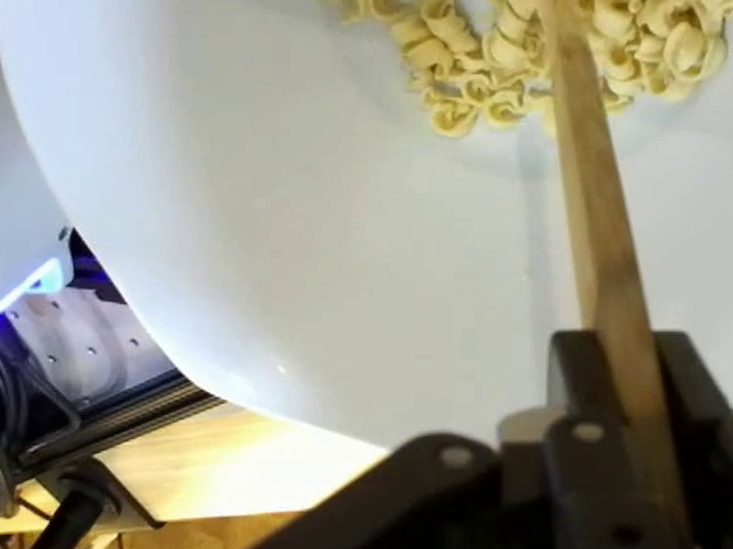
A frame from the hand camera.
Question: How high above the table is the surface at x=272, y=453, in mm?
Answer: Measured up from the table, the surface at x=272, y=453 is at 0 millimeters.

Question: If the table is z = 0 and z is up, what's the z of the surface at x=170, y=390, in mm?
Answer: The surface at x=170, y=390 is 26 millimeters above the table.

